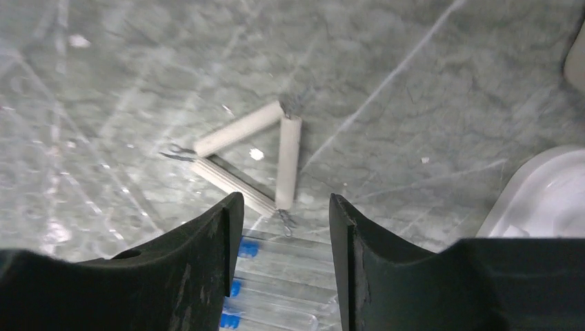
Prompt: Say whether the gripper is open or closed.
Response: Open

Prompt: depth from camera for the white triangle at 288,158
Measure in millimetres. Digits only.
Response: 175

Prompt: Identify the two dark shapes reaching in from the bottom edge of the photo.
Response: They are the black fingers of the gripper.

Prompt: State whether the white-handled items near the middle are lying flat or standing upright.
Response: Lying flat

Prompt: Tell me the distance from the camera to the spot at 414,83. Measure in millimetres. Digits only.
Response: 160

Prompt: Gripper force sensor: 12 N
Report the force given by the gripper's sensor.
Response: The gripper force sensor reads 12 N.

